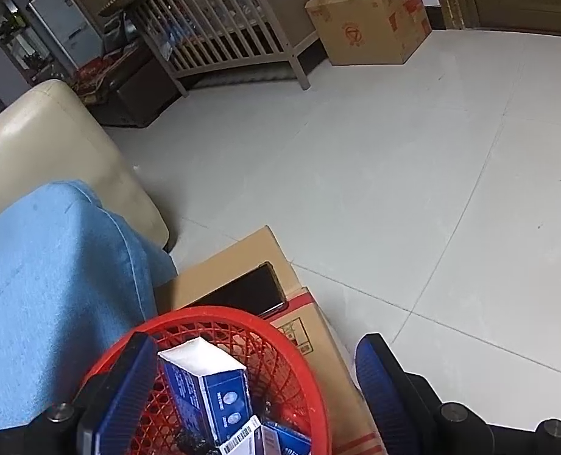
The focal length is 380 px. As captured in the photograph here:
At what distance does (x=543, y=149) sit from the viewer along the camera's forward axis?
0.927 m

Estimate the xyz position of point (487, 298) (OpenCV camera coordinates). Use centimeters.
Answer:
(46.8, 15.5, 74.4)

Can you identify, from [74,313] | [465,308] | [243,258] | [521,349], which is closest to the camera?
[74,313]

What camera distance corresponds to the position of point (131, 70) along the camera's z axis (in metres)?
2.401

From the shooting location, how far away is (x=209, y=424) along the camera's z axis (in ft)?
0.889

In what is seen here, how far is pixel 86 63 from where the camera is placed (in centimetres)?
355.9

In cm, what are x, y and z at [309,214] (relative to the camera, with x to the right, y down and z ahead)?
(9.0, -4.1, 118.3)

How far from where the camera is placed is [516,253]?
2.550 ft

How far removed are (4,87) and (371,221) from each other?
15.228 ft

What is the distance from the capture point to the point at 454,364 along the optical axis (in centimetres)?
68.4

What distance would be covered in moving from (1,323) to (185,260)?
0.957 meters

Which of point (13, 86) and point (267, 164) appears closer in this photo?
point (267, 164)

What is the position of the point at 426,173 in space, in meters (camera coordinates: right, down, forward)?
(0.446, -0.165, 1.081)

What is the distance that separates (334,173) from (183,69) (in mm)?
1645

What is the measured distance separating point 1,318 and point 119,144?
251.2 cm

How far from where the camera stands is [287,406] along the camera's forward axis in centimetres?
29.7

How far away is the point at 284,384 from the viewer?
29.1 cm

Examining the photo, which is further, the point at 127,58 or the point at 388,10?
the point at 127,58

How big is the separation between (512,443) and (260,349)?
231 millimetres

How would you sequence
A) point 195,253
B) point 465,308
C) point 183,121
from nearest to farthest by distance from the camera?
point 465,308 < point 195,253 < point 183,121

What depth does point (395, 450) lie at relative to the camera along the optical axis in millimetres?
80

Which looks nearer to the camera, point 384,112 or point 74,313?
point 74,313

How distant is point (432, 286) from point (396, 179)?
1.335 feet
